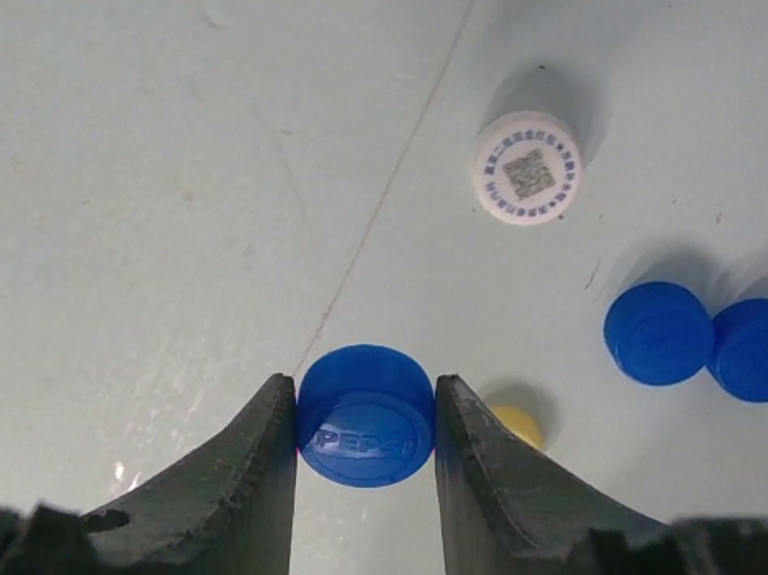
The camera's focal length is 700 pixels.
Suppose each object is pasted where the other one was. Is the blue cap at (657, 330) now to the right or left of the white cap at (527, 163)?
Answer: Left
After turning the printed photo 180 degrees, which side of the blue cap at (657, 330) is the white cap at (527, 163) on, right or left?
Answer: Right
